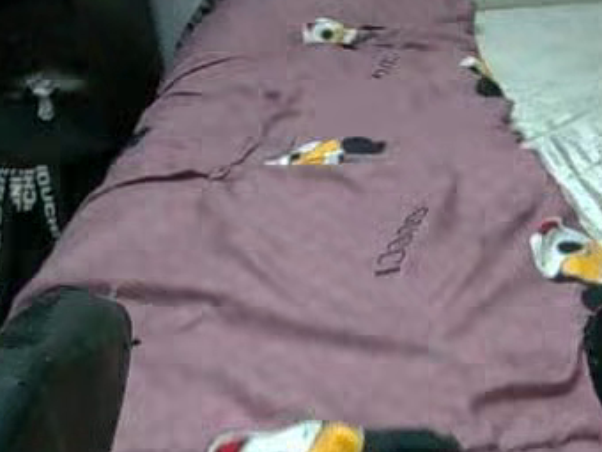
Seen from the camera, the spot at pixel (177, 64) lies at a depth of 119.8 centimeters.
Looking at the spot at pixel (213, 438) and the spot at pixel (170, 163), the camera sits closer to the spot at pixel (213, 438).
In this image, the depth of the spot at pixel (459, 383) is roughly 43.8 centimeters.
The scene depth at the spot at pixel (92, 327) is 8.6 centimeters.
